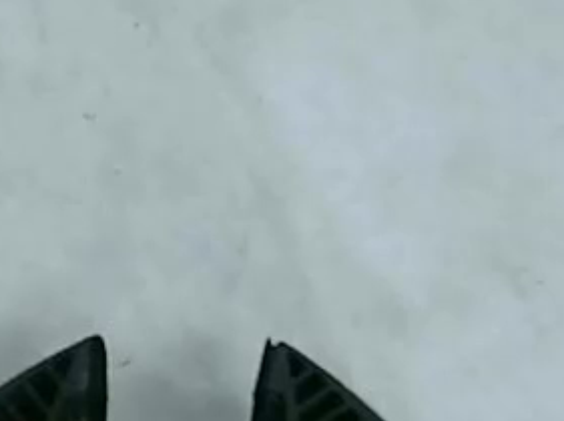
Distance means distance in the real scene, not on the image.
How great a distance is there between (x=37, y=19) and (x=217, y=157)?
3.7 centimetres

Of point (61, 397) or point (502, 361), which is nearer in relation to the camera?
point (61, 397)

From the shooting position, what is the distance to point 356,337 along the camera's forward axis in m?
0.146

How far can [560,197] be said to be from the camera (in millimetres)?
152

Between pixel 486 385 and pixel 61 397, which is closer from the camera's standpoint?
pixel 61 397

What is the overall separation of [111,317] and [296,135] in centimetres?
4.2

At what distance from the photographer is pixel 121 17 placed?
148 mm

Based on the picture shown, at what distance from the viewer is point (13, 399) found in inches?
4.43

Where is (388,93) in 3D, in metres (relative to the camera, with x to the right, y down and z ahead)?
(0.017, -0.019, 0.151)

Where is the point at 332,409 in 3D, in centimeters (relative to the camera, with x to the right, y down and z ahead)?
(0.6, 2.5, 11.7)

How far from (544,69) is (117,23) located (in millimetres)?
68

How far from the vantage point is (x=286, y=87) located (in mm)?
150

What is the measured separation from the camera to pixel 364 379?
0.475ft

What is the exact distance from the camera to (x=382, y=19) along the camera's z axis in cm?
15.3

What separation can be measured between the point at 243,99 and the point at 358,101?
18mm

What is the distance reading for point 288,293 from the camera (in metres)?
0.146

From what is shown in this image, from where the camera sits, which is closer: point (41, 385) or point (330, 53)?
point (41, 385)

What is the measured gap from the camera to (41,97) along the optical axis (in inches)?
5.72

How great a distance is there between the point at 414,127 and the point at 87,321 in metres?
0.061

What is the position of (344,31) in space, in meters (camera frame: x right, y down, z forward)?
(0.010, -0.029, 0.152)
